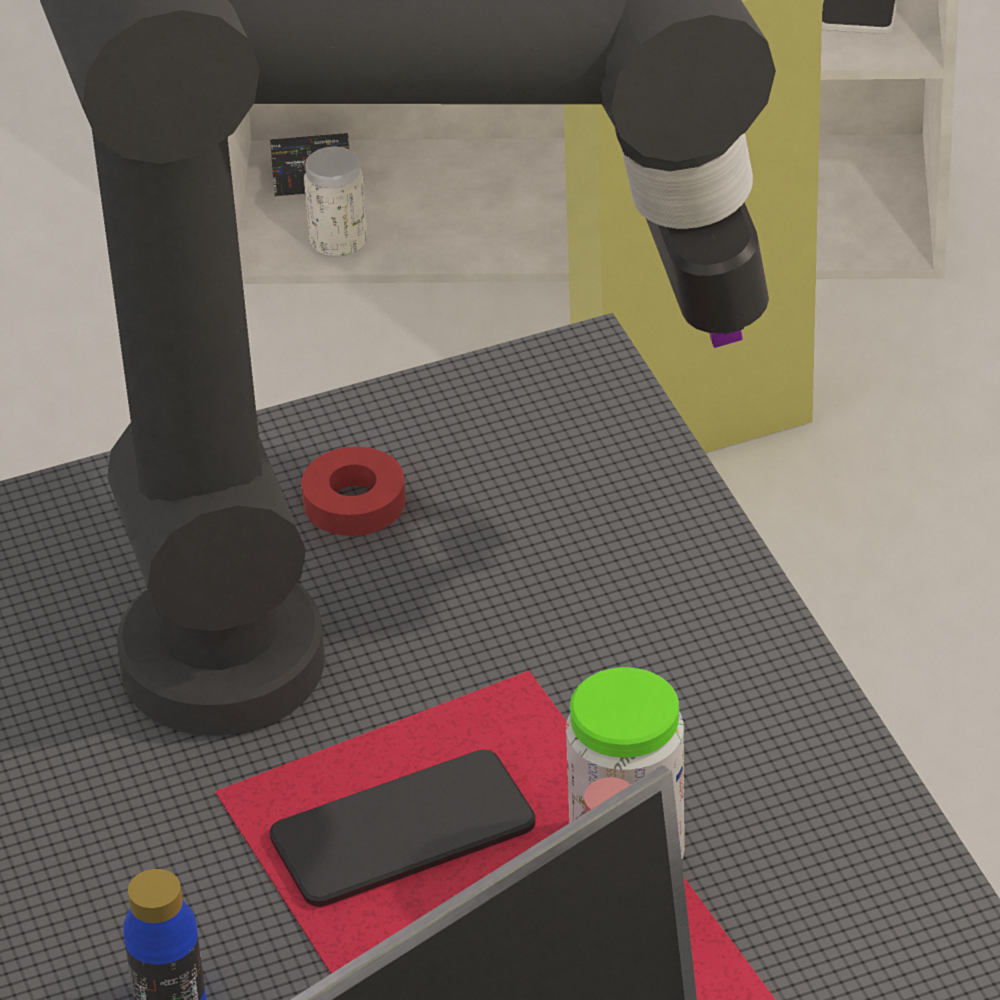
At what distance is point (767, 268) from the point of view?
12.324 feet

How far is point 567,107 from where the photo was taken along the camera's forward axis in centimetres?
363.8

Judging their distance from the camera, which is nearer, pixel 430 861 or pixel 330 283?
pixel 430 861

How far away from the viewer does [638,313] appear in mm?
3730

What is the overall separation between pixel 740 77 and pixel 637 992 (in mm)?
525

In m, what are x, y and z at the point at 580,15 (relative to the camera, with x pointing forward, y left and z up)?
(2.175, -0.046, 0.275)

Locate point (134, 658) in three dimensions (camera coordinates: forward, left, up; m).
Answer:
(2.419, 0.231, -0.100)

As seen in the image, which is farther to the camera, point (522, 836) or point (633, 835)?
point (522, 836)

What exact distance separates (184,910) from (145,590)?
1.086ft

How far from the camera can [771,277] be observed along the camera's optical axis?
12.356 feet

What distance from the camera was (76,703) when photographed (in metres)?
2.441

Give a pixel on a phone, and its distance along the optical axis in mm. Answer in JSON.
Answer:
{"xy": [401, 827], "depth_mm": 2336}

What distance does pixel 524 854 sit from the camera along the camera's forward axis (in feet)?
6.624

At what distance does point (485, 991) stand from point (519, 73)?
0.521 metres

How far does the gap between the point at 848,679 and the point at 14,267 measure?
191.8 centimetres

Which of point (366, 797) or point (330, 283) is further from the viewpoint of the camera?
point (330, 283)

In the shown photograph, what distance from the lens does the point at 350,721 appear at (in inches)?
95.27

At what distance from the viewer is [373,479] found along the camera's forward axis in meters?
2.574
